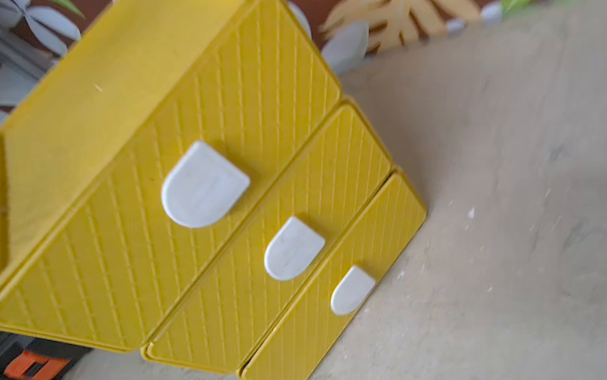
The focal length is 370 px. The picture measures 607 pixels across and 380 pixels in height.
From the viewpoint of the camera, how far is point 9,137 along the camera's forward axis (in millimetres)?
325

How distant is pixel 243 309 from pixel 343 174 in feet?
0.35

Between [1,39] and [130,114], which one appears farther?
[1,39]

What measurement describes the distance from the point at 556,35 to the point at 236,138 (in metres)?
0.34

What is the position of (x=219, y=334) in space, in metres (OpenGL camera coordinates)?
(-0.051, -0.088, -0.256)

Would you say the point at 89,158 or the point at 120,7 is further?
the point at 120,7

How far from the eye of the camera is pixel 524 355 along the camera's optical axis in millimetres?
227

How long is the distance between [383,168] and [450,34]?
265 millimetres

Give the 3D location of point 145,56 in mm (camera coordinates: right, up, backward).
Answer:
(-86, 70, -242)

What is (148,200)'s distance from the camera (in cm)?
19.9

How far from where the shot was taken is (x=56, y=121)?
0.917ft

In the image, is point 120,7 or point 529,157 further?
point 120,7

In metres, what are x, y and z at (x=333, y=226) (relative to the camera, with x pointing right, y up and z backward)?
(0.024, -0.025, -0.269)

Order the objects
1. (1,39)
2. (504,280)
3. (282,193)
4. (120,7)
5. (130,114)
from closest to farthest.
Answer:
(130,114) → (282,193) → (504,280) → (120,7) → (1,39)

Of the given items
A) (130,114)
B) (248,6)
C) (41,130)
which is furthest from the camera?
(41,130)

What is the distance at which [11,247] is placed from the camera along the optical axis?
212 millimetres

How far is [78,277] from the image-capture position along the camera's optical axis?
0.20 meters

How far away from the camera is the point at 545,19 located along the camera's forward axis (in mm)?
356

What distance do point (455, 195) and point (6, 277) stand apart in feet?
0.97

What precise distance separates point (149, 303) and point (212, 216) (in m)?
0.06

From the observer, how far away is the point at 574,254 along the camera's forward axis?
236 mm

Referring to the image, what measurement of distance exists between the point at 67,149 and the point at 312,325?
0.19 m

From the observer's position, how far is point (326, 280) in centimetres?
28.3
